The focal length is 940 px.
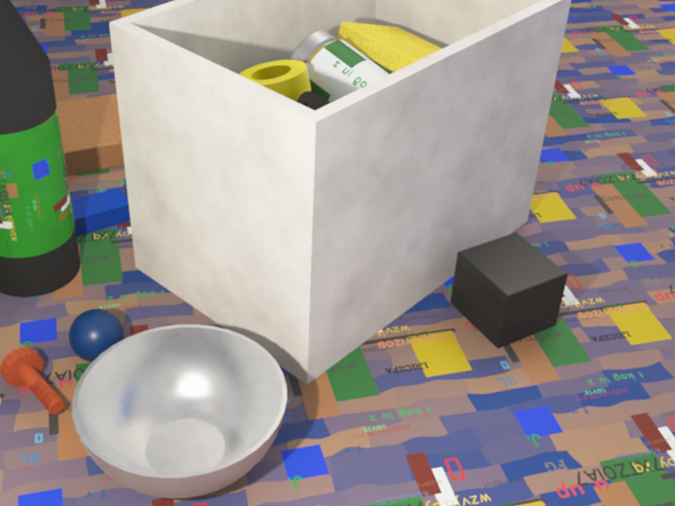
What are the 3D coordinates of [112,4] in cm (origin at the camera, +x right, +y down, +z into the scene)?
(-29.7, -32.8, 124.5)

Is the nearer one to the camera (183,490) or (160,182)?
(183,490)

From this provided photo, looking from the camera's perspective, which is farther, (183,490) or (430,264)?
(430,264)

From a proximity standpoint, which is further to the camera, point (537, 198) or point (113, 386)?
point (537, 198)

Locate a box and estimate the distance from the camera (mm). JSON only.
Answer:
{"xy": [507, 289], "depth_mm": 711}

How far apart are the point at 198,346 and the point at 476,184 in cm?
26.3

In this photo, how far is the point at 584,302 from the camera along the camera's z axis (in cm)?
78.8

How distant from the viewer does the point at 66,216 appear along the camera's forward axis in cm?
75.1

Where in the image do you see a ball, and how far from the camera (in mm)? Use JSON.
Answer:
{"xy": [94, 333], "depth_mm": 682}

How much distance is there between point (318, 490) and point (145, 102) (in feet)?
0.983

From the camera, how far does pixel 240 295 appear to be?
0.707m

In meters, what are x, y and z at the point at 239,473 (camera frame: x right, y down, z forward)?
(-0.060, 0.135, 0.579)

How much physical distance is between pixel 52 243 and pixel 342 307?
9.49 inches

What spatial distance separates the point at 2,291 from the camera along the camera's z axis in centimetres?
76.5

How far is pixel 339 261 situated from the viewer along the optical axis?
65.6 cm

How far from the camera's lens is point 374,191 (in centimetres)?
65.1

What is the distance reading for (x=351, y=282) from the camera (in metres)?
0.682

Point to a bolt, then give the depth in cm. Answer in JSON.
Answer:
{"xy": [29, 374], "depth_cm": 66.6}

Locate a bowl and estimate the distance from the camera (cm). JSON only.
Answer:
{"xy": [179, 409], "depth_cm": 66.5}

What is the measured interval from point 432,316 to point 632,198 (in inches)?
11.11

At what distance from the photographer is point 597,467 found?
646 mm
